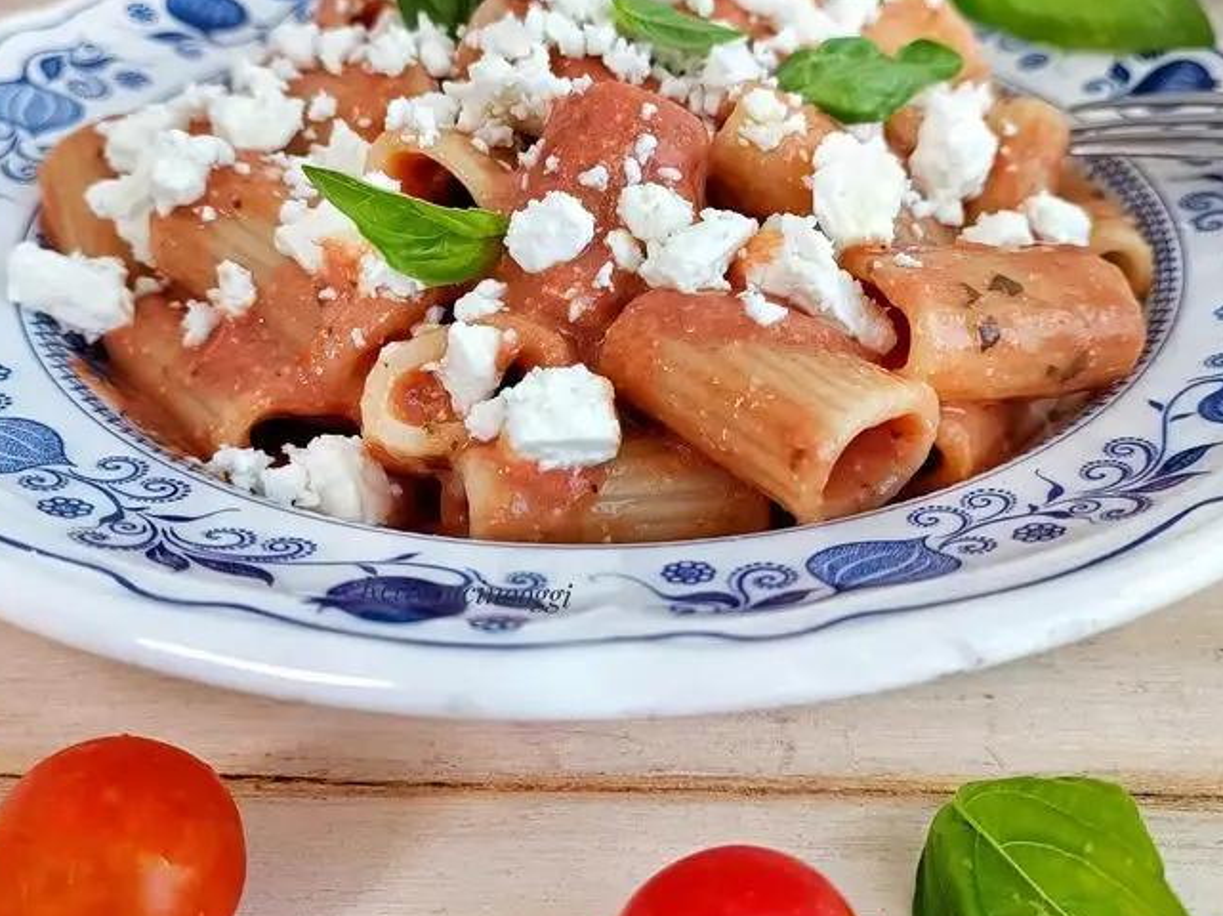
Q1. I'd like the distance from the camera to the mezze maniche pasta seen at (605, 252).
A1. 410 millimeters.

